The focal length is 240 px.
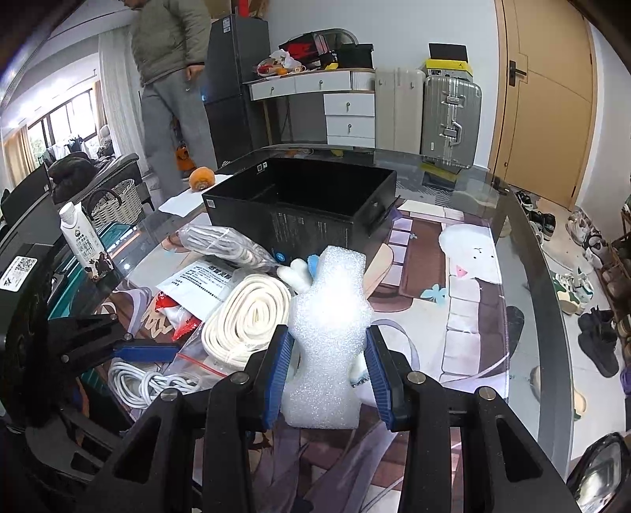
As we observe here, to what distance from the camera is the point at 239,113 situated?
1.429m

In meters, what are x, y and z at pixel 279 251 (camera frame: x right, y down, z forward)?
(-0.041, -0.018, 0.205)

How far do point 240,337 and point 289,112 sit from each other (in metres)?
2.123

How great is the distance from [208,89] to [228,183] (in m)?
1.918

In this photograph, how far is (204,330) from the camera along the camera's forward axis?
14.4cm

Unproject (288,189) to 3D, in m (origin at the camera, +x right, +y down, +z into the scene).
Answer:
(-0.049, -0.106, 0.293)

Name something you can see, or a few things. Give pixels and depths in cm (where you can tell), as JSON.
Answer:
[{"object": "milk carton", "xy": [81, 241]}, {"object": "person", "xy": [170, 79]}, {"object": "orange fruit", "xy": [202, 178], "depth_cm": 39.9}, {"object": "open black box", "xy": [300, 205]}]

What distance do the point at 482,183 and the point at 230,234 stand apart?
45.8 cm

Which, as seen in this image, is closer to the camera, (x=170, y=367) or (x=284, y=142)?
(x=170, y=367)

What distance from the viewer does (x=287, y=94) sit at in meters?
1.276

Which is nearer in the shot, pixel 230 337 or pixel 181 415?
pixel 181 415

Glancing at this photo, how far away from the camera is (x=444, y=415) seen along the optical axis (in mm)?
54

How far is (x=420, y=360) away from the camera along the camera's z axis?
0.495 ft

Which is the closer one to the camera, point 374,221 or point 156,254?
point 374,221

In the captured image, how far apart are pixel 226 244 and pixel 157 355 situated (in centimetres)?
10.1

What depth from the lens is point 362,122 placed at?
50.77 inches

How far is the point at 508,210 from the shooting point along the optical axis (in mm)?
302

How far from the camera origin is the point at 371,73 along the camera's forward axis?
1.067 meters
